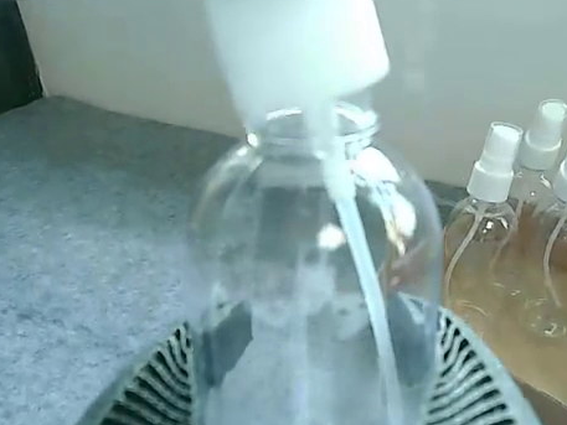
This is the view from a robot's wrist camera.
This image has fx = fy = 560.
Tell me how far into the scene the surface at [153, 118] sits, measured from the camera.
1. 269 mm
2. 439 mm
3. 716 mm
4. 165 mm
3.
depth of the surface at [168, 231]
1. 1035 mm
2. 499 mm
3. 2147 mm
2.
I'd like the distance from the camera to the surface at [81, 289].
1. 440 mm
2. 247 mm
1.
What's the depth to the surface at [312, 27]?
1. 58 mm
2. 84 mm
2.
